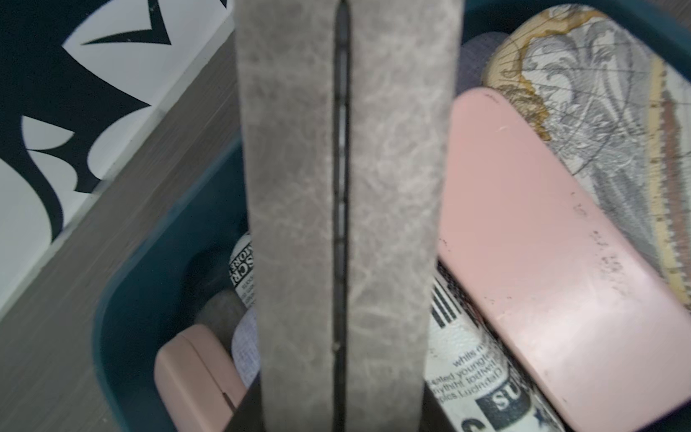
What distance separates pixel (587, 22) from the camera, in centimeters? About 13.3 centimeters
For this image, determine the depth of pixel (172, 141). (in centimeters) About 26.5 centimeters
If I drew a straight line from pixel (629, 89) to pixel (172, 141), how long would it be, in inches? About 12.8 inches
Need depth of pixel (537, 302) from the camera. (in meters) About 0.133 meters
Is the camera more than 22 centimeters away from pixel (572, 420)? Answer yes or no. No
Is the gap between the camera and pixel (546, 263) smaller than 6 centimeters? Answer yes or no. No
